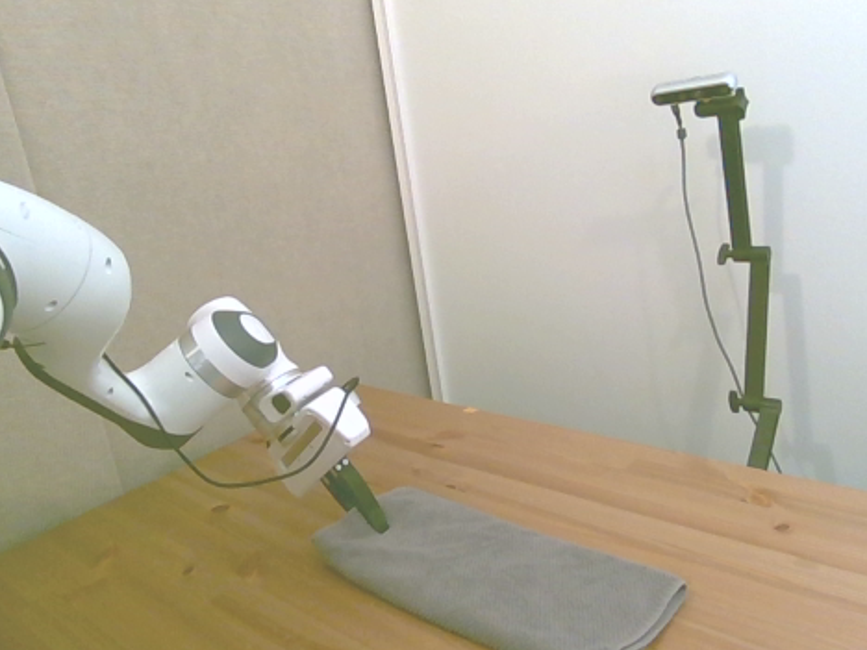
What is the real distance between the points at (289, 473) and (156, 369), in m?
0.232
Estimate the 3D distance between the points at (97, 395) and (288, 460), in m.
0.282
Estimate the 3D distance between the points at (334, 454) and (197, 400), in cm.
16.8
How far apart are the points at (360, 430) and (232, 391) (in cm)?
14.9
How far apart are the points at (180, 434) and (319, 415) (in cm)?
15.4
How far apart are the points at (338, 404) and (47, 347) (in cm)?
31.6
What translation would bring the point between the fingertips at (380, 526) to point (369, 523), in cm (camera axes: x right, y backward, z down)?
-1.2, 0.9, -0.7
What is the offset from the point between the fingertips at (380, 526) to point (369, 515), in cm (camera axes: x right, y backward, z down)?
-1.2, 1.2, -1.7
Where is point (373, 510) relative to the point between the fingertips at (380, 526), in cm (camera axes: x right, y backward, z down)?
-0.8, 0.6, -2.2
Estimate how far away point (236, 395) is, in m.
0.834
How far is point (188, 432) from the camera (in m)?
0.827
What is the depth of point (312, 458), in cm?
90.2
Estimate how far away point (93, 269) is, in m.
0.609
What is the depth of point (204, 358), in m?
0.800
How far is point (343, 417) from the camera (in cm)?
84.4
